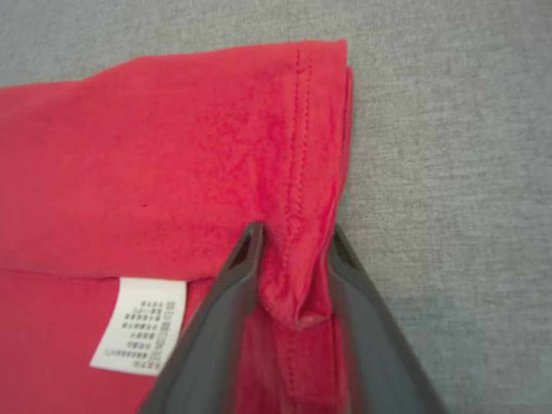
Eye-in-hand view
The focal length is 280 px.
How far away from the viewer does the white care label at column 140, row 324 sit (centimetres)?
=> About 9.4cm.
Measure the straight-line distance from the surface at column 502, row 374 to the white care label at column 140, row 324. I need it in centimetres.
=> About 11.0cm.
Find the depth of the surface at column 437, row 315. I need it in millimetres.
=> About 83mm.
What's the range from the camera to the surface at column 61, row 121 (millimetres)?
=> About 117mm.
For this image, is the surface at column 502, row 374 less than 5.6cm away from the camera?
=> Nope.
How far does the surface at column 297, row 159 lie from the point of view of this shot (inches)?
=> About 3.6in.
